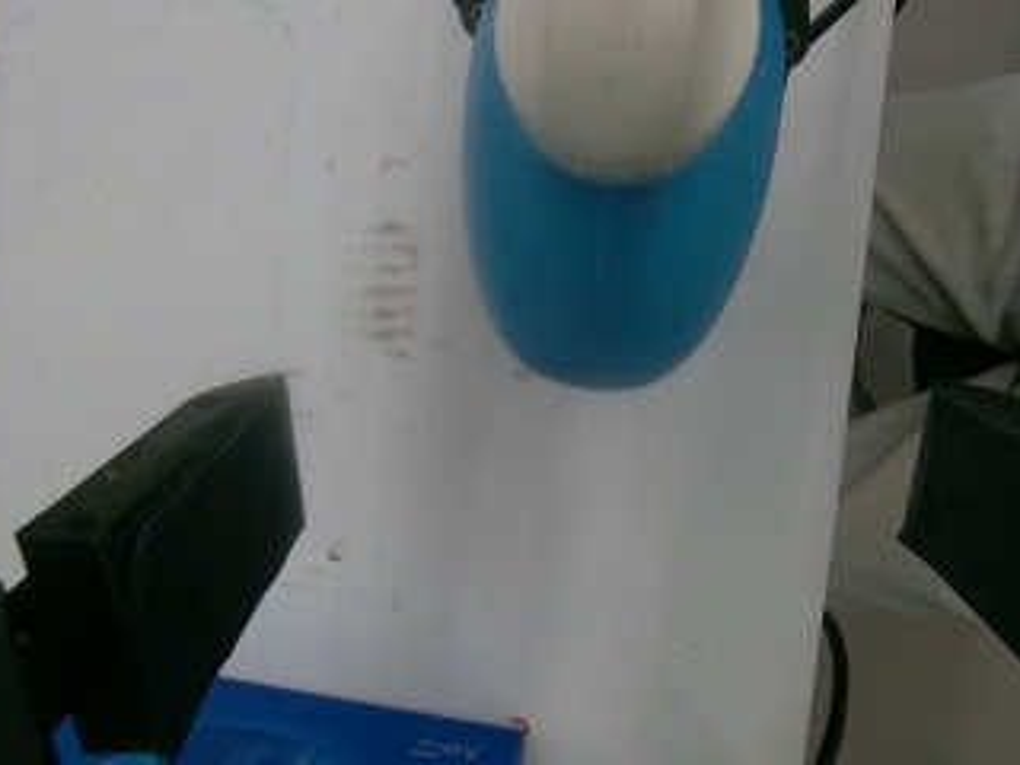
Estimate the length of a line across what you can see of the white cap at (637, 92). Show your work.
True span: about 3.0 cm
Edge pixels: (505, 92), (741, 92)
Apparent span = 741 - 505 = 236 px
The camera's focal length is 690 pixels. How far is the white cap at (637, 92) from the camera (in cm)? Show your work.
Depth = focal length * true span / apparent span = 690 * 3.0 / 236 = 8.8 cm
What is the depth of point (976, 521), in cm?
8.1
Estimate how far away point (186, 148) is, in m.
0.378
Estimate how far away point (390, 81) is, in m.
0.361
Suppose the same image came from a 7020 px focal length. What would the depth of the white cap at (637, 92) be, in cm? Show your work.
Depth = focal length * true span / apparent span = 7020 * 3.0 / 236 = 89.2 cm
